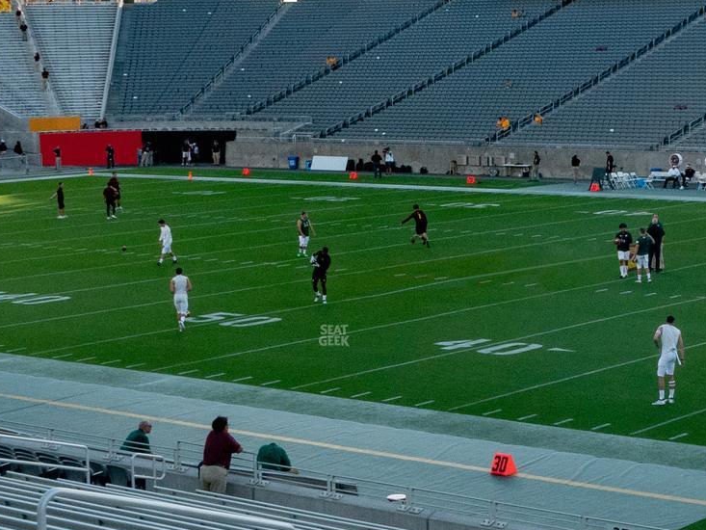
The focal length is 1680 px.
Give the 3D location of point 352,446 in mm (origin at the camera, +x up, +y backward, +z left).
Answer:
(-2150, -20074, -8)

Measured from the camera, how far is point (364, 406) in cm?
2229

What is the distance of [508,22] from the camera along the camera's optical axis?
73.2 m

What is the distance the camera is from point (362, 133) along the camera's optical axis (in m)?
66.4

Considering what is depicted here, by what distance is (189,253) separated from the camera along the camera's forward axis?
39440 mm

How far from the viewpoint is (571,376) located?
23690 mm

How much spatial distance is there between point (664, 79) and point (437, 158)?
9020 millimetres

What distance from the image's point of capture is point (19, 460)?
1606cm

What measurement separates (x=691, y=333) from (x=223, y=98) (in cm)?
4915

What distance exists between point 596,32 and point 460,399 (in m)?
48.8

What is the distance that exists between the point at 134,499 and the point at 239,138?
2330 inches

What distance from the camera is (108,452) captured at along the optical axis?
58.5 feet

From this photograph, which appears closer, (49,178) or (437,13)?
(49,178)

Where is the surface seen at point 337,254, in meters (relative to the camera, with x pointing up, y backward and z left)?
(0.23, -38.16, 0.31)

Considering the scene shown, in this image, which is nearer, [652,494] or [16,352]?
[652,494]

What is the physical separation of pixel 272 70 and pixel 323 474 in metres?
57.6

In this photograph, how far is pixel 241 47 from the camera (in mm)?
78480

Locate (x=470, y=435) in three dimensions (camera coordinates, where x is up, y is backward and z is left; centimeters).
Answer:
(-207, -2044, -144)

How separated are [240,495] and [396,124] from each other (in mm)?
50240

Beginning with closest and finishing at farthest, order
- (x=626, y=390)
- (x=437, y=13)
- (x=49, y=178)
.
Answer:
(x=626, y=390)
(x=49, y=178)
(x=437, y=13)

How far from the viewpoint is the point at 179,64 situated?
77.7m

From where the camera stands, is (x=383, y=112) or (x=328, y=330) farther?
(x=383, y=112)

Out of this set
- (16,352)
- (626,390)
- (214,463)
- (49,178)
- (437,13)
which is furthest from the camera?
(437,13)
